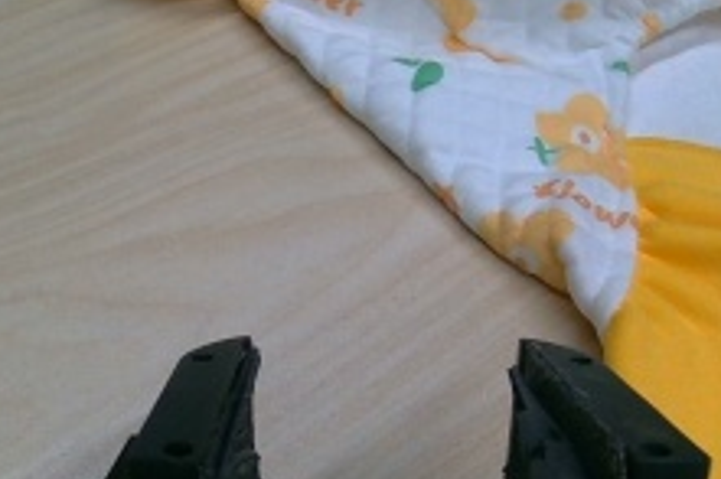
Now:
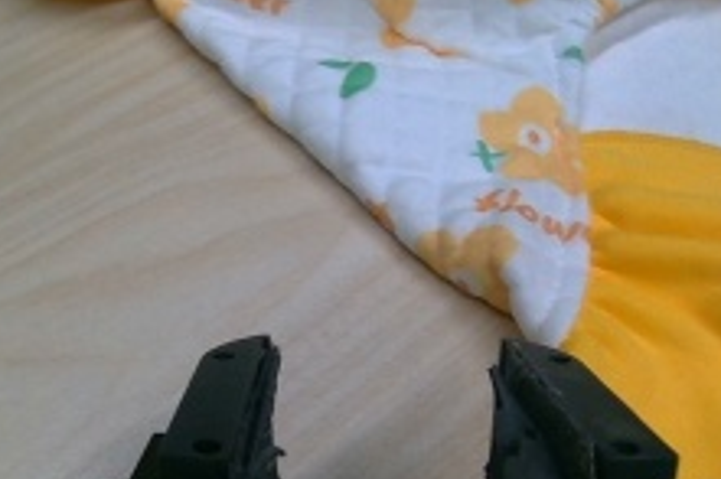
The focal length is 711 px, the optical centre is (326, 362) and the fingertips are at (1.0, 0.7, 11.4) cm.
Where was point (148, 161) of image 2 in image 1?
[232, 137]
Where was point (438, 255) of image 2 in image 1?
[499, 234]
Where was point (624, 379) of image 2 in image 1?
[669, 350]
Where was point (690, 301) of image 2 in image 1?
out of view
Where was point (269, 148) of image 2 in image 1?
[342, 133]
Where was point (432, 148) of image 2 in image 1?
[493, 141]
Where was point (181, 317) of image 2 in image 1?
[263, 275]
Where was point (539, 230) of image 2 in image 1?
[592, 217]
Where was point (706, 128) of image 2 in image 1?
out of view
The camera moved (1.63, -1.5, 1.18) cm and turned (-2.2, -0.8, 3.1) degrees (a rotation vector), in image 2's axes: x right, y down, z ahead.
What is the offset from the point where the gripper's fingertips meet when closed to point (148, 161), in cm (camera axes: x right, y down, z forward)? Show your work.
Match in image 1: (232, 137)
Lens distortion: small
Corrected for the turn = (232, 137) rotated by (2.2, 0.8, -3.1) degrees = (228, 112)
Parallax in x = 228 - 148 = 80 px
Pixels from centre = 228 - 326 = -98 px
Depth = (focal length * move right - pixels from centre * move ahead) / parallax = (711 * 1.63 - (-98) * 1.18) / 80 = (1158.93 - (-115.64)) / 80 = 1274.57 / 80 = 15.9 cm
Right of the camera = (x - centre x) * depth / focal length = (148 - 326) * 15.9 / 711 = -4.0 cm
Down from the camera = (y - centre y) * depth / focal length = (161 - 362) * 15.9 / 711 = -4.5 cm
From the fingertips = (right, down, depth) - fingertips = (-4.0, -4.5, 15.9) - (1.0, 0.7, 11.4) = (-5.0, -5.2, 4.5) cm
Between the fingers? no
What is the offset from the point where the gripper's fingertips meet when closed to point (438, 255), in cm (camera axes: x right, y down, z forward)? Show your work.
Match in image 1: (499, 234)
Lens distortion: small
Corrected for the turn = (499, 234) rotated by (2.2, 0.8, -3.1) degrees = (503, 196)
Parallax in x = 503 - 438 = 65 px
Pixels from centre = 503 - 326 = 177 px
Depth = (focal length * move right - pixels from centre * move ahead) / parallax = (711 * 1.63 - 177 * 1.18) / 65 = (1158.93 - 208.86) / 65 = 950.07 / 65 = 14.6 cm
Right of the camera = (x - centre x) * depth / focal length = (438 - 326) * 14.6 / 711 = 2.3 cm
Down from the camera = (y - centre y) * depth / focal length = (255 - 362) * 14.6 / 711 = -2.2 cm
From the fingertips = (right, down, depth) - fingertips = (2.3, -2.2, 14.6) - (1.0, 0.7, 11.4) = (1.3, -2.9, 3.2) cm
Between the fingers? no
